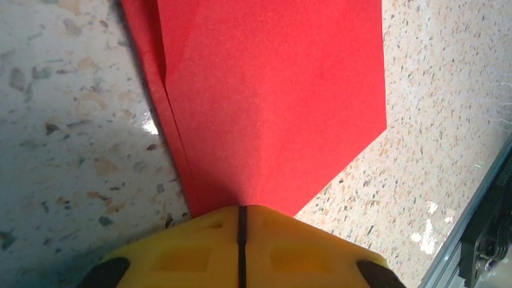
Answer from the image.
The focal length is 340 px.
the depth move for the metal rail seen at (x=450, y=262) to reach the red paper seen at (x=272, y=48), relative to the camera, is closer
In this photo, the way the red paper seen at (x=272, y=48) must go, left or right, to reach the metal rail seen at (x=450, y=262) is right.
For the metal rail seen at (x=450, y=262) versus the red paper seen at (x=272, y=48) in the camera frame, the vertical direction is down.
